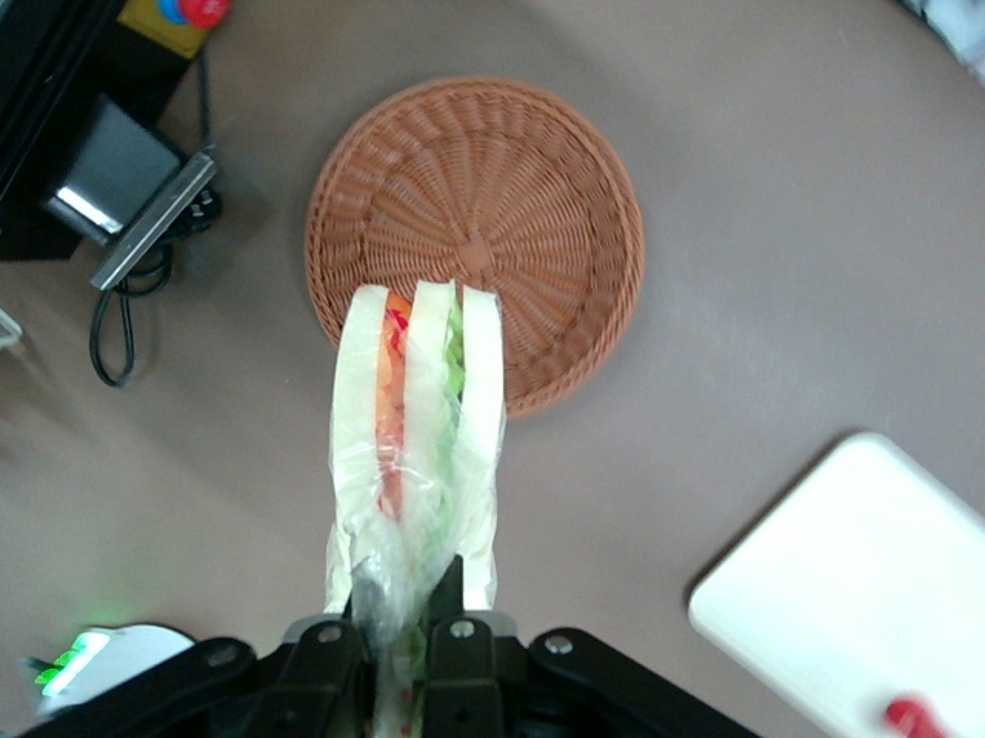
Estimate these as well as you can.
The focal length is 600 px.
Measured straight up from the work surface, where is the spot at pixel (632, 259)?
2.2 inches

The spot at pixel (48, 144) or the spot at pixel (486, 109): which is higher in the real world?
the spot at pixel (48, 144)

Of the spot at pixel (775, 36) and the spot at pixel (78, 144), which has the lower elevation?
the spot at pixel (775, 36)

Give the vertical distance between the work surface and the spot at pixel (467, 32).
0.0 inches

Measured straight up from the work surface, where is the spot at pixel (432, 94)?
2.2 inches

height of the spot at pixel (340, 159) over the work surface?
2.1 inches

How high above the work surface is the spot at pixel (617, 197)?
2.2 inches

